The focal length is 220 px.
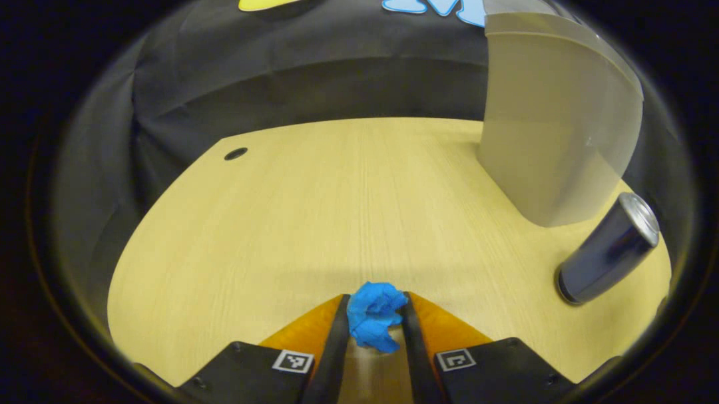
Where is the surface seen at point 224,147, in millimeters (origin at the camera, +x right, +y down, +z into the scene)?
(-356, -164, 460)

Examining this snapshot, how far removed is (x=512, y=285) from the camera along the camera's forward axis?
5.49 inches

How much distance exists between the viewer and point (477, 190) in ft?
0.81

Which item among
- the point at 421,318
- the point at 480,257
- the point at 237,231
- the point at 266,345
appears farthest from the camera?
the point at 237,231

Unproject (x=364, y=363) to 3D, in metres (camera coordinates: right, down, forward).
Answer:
(0.001, 0.125, 0.107)

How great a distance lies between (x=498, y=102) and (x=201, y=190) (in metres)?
0.49

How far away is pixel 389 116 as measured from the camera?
55.3 centimetres

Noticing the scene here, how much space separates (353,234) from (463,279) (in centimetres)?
11.4

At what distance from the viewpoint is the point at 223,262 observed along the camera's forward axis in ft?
0.61

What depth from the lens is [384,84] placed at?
0.49 m

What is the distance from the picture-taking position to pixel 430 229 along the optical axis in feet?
0.67

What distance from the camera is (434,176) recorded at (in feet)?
0.91

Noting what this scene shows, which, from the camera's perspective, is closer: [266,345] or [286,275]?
[266,345]

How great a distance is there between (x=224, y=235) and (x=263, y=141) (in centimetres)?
31.0

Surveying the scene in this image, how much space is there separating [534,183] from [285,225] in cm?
28.5

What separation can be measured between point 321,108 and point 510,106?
0.48 m

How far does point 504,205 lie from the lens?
0.22 meters

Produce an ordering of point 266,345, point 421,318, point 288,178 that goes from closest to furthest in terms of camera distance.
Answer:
point 266,345
point 421,318
point 288,178

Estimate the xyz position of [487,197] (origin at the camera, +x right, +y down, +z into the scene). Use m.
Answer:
(0.162, -0.008, 0.235)

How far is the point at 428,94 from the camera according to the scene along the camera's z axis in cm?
50.1

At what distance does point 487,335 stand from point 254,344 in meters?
0.18

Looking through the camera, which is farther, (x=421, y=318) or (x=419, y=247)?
(x=419, y=247)

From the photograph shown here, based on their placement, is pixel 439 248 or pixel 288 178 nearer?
pixel 439 248
